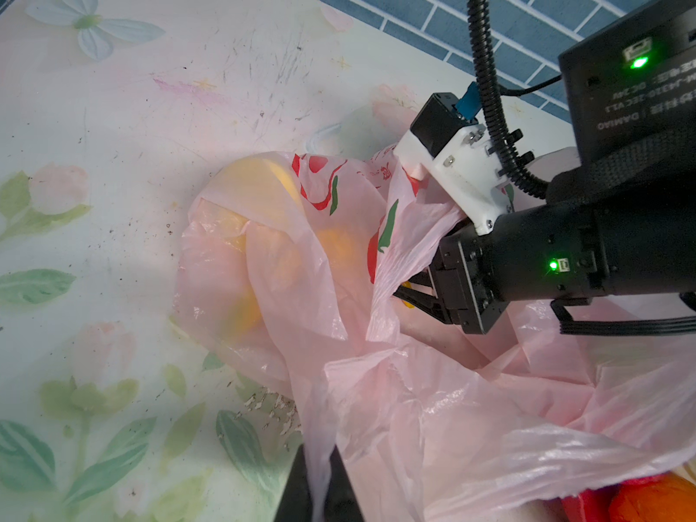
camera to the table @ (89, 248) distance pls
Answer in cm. 20.8 centimetres
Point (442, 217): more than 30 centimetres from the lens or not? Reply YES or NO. NO
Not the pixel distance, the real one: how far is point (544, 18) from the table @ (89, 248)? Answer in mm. 682 millimetres
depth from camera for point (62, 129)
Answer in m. 0.239 metres
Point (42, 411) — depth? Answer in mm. 158 millimetres
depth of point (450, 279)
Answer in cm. 19.3 centimetres
